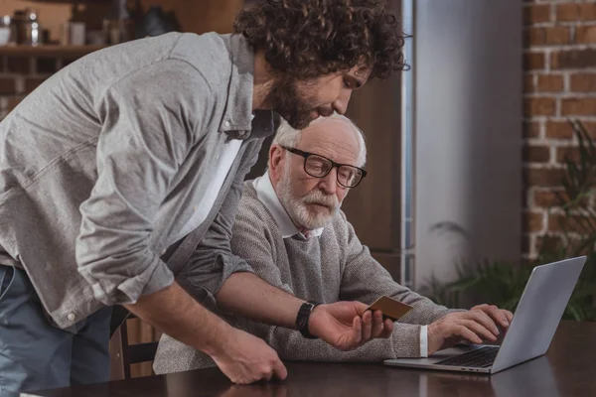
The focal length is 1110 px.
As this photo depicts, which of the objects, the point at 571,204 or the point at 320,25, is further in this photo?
the point at 571,204

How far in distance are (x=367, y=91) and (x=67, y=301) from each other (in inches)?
61.8

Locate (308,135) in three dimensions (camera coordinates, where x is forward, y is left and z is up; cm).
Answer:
(251, -2, 14)

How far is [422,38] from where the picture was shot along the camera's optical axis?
10.9 ft

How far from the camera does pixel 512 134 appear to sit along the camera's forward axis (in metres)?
3.91

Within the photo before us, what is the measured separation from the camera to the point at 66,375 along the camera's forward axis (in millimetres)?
2043

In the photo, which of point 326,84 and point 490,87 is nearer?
point 326,84

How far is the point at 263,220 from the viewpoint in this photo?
2.44m

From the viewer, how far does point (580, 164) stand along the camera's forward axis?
3846 mm

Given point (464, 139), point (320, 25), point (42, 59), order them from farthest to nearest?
point (42, 59), point (464, 139), point (320, 25)

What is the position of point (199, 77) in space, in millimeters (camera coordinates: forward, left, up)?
(1749, 156, 190)

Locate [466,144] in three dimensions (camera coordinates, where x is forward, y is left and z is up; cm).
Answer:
(360, -55, 18)

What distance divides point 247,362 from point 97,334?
46 cm

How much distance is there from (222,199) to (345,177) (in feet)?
1.52

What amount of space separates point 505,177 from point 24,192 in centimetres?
233

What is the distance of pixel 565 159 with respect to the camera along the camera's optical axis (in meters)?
3.86

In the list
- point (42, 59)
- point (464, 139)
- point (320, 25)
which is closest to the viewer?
point (320, 25)

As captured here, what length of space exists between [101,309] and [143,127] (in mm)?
617

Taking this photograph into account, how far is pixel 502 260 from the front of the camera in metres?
3.86

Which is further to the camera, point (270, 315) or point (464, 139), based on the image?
point (464, 139)

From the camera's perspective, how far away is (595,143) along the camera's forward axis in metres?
3.87

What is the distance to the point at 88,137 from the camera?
1845mm

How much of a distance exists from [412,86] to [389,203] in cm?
35
